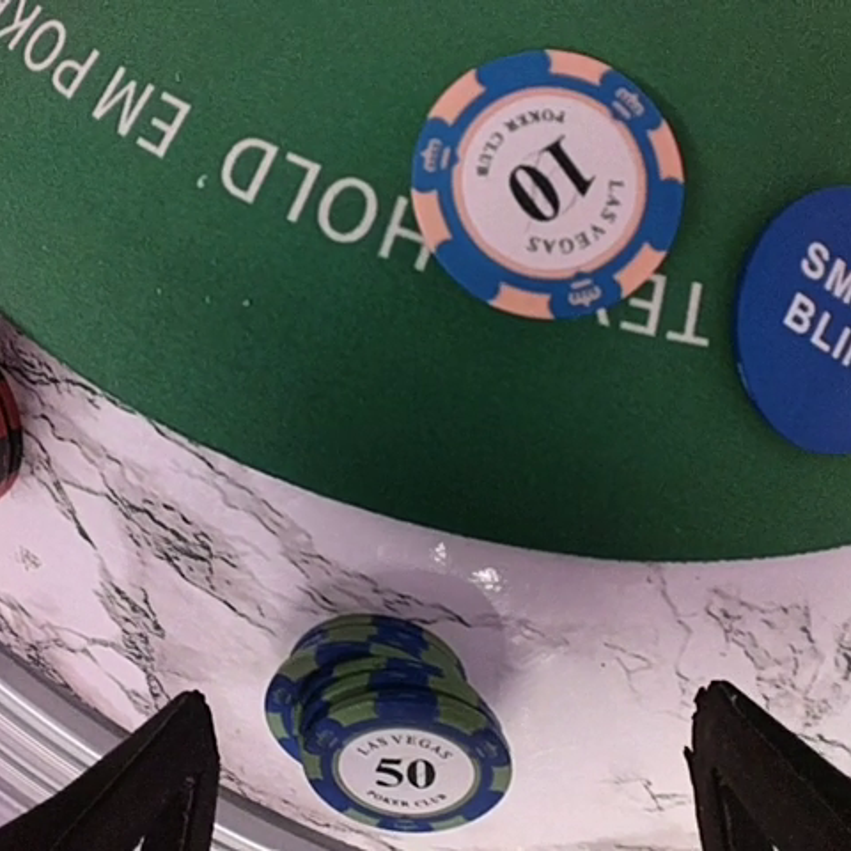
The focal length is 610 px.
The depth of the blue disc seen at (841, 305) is 9.1cm.
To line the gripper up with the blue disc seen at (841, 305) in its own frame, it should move 6.8cm right and 6.6cm up.
